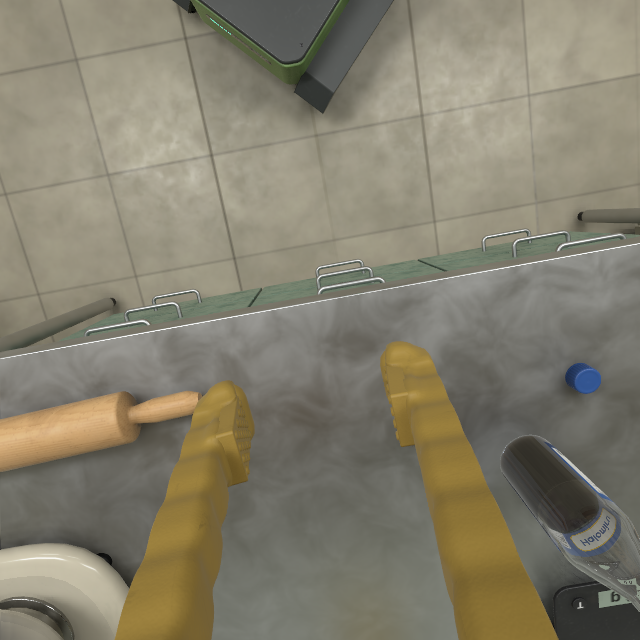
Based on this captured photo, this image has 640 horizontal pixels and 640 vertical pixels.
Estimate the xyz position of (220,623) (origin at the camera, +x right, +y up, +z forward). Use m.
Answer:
(-0.129, -0.393, 0.575)

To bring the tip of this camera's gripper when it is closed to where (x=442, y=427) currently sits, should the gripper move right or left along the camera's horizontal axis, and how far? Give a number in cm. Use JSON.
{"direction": "right", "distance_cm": 3.2}

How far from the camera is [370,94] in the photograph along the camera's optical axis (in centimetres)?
124.8

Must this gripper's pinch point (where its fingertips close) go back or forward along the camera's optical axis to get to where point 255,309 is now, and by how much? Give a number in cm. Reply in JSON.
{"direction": "forward", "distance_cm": 32.6}

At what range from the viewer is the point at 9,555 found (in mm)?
518

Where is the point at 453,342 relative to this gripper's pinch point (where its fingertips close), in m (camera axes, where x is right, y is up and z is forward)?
(0.151, 0.003, 0.325)

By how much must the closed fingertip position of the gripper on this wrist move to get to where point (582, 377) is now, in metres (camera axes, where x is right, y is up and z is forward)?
(0.291, -0.035, 0.318)

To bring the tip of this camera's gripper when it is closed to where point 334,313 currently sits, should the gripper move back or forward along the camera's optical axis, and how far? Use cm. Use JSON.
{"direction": "forward", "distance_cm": 31.5}

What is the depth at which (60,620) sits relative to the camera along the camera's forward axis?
521 mm

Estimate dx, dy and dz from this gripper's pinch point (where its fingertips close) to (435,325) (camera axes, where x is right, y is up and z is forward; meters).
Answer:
(0.129, 0.022, 0.320)

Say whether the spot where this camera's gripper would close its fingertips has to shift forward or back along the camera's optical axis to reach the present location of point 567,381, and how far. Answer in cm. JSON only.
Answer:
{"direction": "forward", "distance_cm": 33.3}

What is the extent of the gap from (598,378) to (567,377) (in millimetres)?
30

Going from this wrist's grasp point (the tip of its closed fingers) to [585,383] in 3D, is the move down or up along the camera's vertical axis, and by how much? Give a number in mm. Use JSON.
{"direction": "down", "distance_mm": 42}

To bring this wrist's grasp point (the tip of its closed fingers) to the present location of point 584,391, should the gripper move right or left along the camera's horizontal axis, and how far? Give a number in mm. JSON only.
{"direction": "right", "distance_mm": 295}

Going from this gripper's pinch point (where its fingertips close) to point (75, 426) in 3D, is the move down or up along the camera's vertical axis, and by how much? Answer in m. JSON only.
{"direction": "down", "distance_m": 0.080}

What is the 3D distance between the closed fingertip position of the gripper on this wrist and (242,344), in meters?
0.33

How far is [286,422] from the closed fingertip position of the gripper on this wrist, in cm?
35.6

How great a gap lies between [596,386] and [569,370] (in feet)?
0.10

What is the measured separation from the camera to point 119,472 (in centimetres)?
52.4

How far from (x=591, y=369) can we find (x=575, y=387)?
0.03 metres
